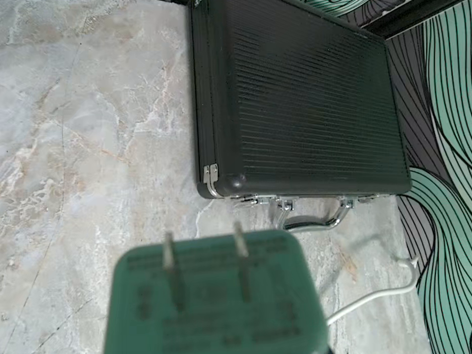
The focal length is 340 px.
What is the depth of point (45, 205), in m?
0.258
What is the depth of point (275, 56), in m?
0.342
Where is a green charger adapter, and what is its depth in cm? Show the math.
Location: (218, 331)
Opposite edges: (104, 347), (324, 320)
Span in the image = sqrt((324 - 104)^2 + (347 - 320)^2) = 222 px
Actual span: about 4.1 cm
Distance = focal length * actual span / span in the image = 340 * 4.1 / 222 = 6.3 cm
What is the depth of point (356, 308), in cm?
42.7
